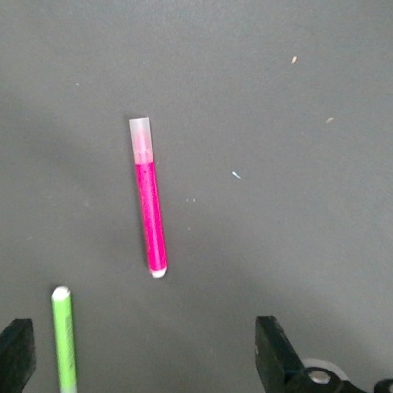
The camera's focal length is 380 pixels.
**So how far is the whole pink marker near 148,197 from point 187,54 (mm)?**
approx 115 mm

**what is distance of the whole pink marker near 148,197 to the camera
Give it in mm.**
306 mm.

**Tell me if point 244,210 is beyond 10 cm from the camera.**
yes

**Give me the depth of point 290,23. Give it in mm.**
About 285 mm from the camera.

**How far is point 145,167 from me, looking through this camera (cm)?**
30.2 cm, roughly.

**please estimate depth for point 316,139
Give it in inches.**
12.0 in from the camera.

